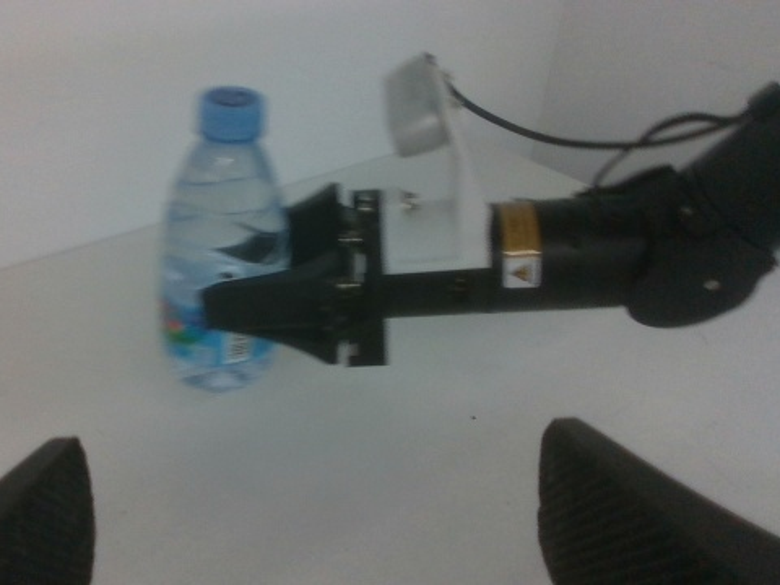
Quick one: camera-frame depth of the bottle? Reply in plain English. 34.9 centimeters from the camera.
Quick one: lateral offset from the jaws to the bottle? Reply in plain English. Around 4.2 centimeters to the left.
